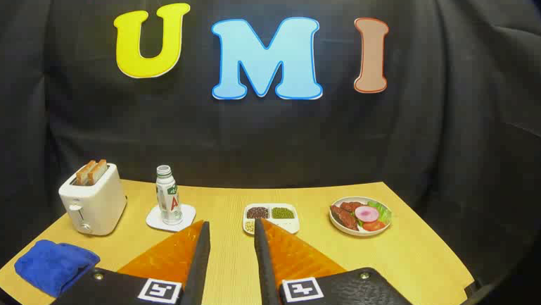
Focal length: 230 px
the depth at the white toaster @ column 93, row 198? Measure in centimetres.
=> 38.7
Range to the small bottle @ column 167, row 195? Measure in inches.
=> 19.3
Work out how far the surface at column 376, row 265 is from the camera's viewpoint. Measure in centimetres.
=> 44.6
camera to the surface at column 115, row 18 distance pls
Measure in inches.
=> 19.0
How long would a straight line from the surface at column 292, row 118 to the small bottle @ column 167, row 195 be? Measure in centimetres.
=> 45.1
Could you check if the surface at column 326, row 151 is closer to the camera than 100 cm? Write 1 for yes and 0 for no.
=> 1
